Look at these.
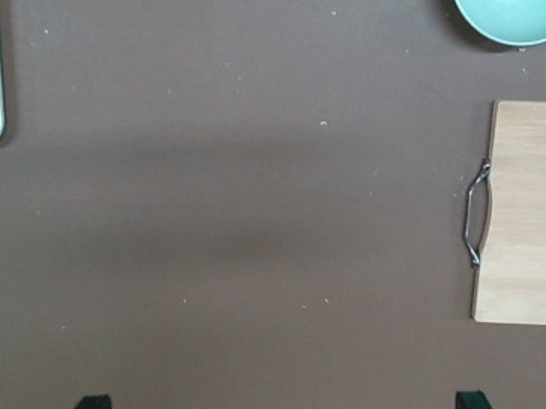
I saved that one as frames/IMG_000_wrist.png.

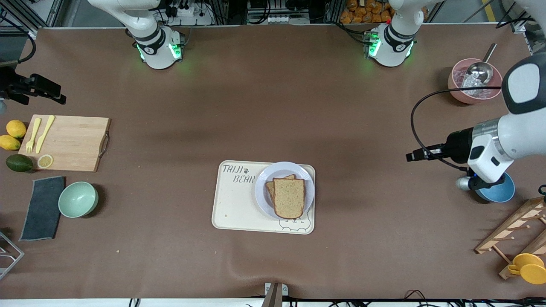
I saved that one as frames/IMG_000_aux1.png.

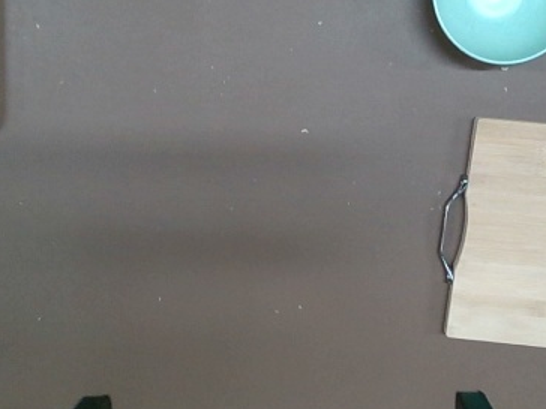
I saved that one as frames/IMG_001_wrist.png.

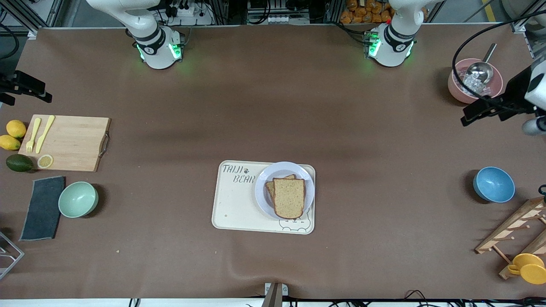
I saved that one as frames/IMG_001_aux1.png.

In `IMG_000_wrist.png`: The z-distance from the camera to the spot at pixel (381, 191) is 59.9 cm.
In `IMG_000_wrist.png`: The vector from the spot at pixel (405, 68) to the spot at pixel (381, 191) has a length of 12.8 cm.
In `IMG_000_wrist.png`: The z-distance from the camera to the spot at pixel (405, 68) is 56.5 cm.
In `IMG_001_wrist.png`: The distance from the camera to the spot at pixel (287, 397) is 67.3 cm.
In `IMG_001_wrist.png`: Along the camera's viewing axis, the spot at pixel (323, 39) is 57.3 cm out.
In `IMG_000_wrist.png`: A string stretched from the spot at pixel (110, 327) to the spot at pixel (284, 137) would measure 29.6 cm.
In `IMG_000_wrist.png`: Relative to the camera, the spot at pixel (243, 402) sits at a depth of 68.3 cm.
